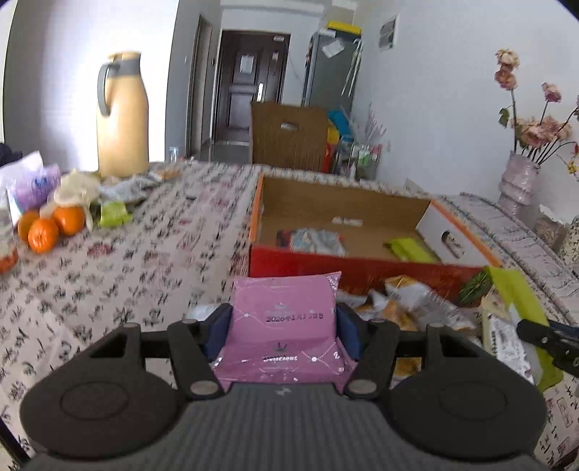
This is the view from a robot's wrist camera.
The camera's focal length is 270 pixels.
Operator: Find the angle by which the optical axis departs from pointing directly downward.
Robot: Approx. 61 degrees.
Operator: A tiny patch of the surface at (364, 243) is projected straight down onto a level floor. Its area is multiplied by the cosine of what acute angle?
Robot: Approx. 1 degree.
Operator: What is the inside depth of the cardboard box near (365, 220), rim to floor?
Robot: Approx. 67 mm.
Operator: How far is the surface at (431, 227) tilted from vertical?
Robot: Approx. 12 degrees.
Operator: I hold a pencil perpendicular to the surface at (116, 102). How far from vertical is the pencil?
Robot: Approx. 81 degrees.
